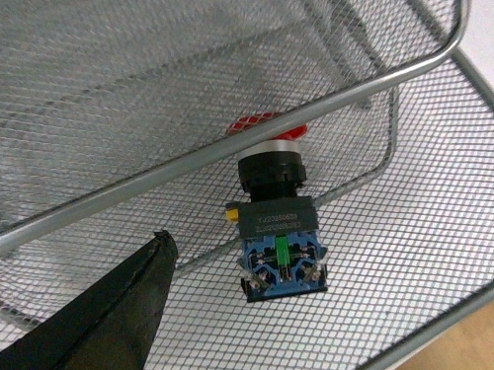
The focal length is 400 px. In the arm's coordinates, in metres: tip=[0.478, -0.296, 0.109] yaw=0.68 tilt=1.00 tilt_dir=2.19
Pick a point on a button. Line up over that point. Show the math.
Button: pixel (276, 238)
Spot straight below the gripper: (294, 280)
Offset right in the picture ≈ -0.008 m
Offset up in the picture ≈ 0.017 m
Picture right, in the arm's axes = (cos(yaw), sin(yaw)) = (cos(0.68), sin(0.68)) = (0.778, 0.629)
Picture up, in the arm's axes = (-sin(yaw), cos(yaw)) = (-0.629, 0.778)
Move = offset right × picture right + offset up × picture up = -0.008 × (0.778, 0.629) + 0.017 × (-0.629, 0.778) = (-0.017, 0.008) m
New position = tip + move = (0.478, -0.296) + (-0.017, 0.008) = (0.461, -0.288) m
Length of the move = √((-0.017)² + 0.008²) = 0.019 m
Lined up to begin with (within 0.02 m)? 0.019 < 0.02, so yes
